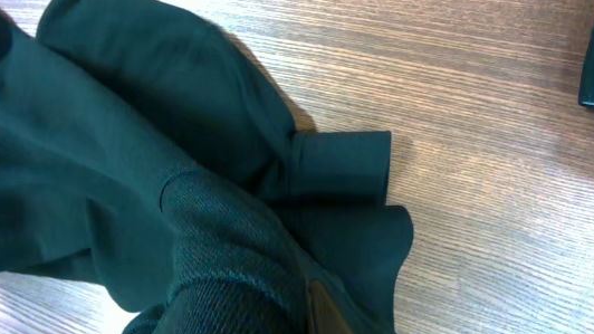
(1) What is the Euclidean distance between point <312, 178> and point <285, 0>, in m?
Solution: Around 0.135 meters, point to point.
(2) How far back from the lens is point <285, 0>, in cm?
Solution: 27.0 centimeters from the camera.
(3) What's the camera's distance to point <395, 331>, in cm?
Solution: It's 25.8 centimeters away.
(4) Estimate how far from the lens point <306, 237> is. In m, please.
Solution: It's 0.248 meters away.
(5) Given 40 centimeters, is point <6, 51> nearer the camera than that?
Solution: yes
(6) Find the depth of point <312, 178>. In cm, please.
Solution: I'd say 26.0 centimeters.
